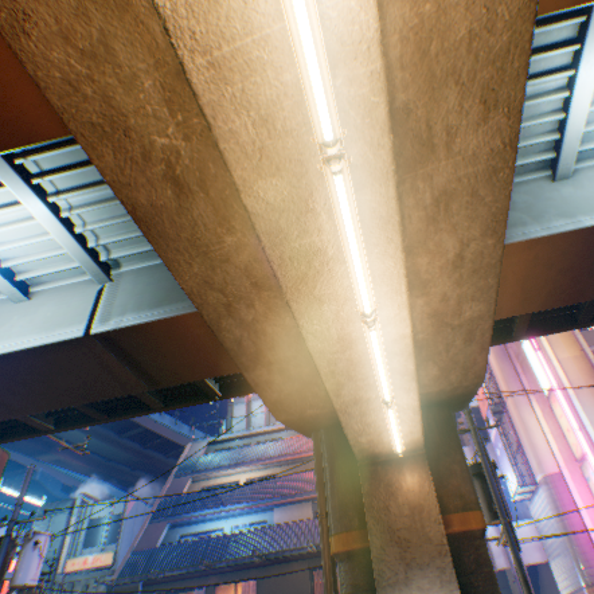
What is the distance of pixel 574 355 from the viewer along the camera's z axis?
23042mm

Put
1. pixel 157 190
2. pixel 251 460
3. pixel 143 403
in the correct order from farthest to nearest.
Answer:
pixel 251 460 > pixel 143 403 > pixel 157 190

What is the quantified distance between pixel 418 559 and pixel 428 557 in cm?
19

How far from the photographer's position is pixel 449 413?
10.1m

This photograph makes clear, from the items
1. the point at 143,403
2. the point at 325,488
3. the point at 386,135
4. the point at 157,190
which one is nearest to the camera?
the point at 386,135

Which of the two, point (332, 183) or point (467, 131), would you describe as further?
point (467, 131)

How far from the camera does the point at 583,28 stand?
18.8 feet

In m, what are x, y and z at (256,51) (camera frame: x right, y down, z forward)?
(-0.29, -1.82, 3.24)

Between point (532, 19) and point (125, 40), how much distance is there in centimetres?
352

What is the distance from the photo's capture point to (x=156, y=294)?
8.20 metres

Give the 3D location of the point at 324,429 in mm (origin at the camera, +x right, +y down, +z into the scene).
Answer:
(730, 3307, 10701)

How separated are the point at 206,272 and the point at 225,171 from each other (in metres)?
1.56

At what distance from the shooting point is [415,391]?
24.0ft

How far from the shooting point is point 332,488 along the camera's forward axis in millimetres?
9718

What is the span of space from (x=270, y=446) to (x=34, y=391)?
21.6 meters

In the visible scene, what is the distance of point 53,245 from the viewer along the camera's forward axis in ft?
28.0

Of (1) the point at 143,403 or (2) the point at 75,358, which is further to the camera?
(1) the point at 143,403

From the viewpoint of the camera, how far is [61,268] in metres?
8.81

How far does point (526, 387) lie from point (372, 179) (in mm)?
22594

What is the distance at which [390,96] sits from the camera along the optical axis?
412 cm

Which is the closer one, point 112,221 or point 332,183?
point 332,183

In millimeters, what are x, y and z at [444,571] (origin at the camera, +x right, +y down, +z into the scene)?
(2779, 5152, 7803)

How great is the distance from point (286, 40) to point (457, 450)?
9.08m
